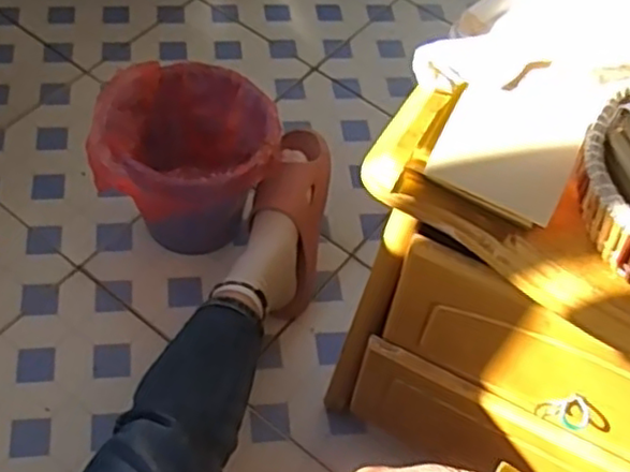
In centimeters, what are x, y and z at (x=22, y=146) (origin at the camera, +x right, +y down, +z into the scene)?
(-51.5, -15.5, 118.9)

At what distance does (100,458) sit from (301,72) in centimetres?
93.8

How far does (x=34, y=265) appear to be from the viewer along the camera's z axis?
3.448 ft

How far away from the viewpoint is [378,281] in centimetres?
70.8

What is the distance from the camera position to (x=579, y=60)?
1.943 feet

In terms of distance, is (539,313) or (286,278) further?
(286,278)

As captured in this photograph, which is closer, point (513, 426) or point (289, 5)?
point (513, 426)

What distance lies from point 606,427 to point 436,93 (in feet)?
1.130

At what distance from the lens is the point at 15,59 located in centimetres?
129.7

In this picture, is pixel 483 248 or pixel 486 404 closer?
pixel 483 248

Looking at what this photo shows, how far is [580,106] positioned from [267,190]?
503 mm

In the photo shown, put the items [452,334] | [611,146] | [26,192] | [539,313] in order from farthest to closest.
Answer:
1. [26,192]
2. [452,334]
3. [539,313]
4. [611,146]

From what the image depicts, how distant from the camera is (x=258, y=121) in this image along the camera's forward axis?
0.993m

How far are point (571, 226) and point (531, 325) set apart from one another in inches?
4.31

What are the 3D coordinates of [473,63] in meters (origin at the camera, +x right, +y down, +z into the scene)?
(0.132, -0.144, 0.615)

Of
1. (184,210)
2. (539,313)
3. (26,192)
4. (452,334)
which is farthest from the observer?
(26,192)

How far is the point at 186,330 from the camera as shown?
870mm

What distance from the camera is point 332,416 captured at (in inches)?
38.37

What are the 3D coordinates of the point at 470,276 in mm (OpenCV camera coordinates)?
(131, 36, 606)

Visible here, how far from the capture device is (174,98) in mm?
1050

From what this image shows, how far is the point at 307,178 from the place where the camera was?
1.024 meters

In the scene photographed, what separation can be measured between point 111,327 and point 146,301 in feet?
0.220

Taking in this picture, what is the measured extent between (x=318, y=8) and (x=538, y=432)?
3.513 feet
